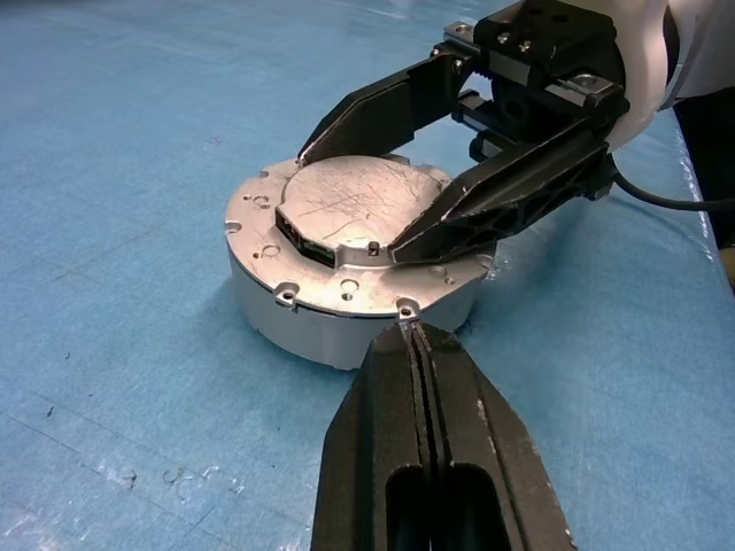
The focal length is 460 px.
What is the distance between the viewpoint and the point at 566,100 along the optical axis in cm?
14.4

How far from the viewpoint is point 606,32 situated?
14.7 centimetres

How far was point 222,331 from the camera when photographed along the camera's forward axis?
0.16 meters

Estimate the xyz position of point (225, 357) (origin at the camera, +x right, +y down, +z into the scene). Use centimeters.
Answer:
(-4.8, 2.6, 15.4)

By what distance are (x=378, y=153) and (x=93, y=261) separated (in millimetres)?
123

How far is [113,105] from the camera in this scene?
0.30 meters

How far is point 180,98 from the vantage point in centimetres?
31.2

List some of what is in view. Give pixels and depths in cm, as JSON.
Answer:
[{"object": "lid", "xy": [346, 211], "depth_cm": 14.5}, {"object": "motor housing", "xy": [334, 327], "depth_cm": 13.1}]

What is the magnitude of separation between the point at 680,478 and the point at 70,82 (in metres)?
0.41

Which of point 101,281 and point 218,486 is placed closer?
point 218,486

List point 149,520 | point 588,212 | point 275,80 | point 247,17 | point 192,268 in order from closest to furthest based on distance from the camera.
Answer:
point 149,520
point 192,268
point 588,212
point 275,80
point 247,17

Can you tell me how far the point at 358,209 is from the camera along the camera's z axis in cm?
14.7

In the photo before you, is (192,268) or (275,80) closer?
(192,268)

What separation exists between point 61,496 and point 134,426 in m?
0.02

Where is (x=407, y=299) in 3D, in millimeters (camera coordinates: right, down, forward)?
(11, 6, 131)

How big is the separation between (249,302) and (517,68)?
119mm

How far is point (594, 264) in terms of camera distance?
20.8 cm

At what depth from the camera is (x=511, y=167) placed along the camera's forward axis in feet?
0.44
